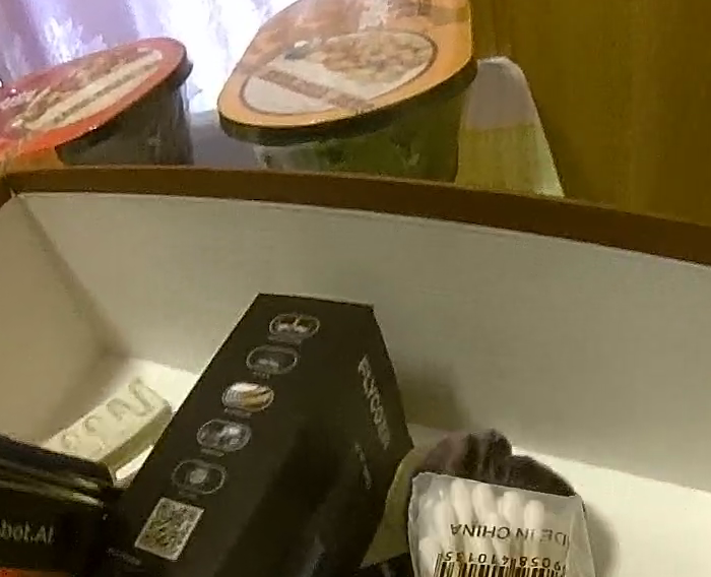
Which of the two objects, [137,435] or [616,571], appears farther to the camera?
[137,435]

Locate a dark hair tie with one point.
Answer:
(477, 451)

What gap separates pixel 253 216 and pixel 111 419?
5.02 inches

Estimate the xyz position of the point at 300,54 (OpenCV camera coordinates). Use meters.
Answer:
(-0.032, -0.126, 0.394)

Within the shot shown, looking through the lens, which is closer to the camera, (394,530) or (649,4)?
(394,530)

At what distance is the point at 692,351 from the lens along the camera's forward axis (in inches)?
7.98

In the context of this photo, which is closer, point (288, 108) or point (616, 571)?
point (616, 571)

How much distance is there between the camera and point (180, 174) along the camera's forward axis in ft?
0.860

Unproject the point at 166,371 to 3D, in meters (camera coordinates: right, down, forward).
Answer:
(-0.091, 0.037, 0.357)

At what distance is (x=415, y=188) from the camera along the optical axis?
218 millimetres

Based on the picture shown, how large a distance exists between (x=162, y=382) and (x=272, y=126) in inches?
5.04

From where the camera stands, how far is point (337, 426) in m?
0.229

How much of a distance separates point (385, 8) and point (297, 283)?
8.89 inches

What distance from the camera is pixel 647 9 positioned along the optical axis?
509mm

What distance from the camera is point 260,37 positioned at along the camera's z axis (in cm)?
43.2

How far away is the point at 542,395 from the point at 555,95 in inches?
14.81

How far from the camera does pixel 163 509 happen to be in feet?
0.643

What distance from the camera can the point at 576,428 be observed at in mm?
251
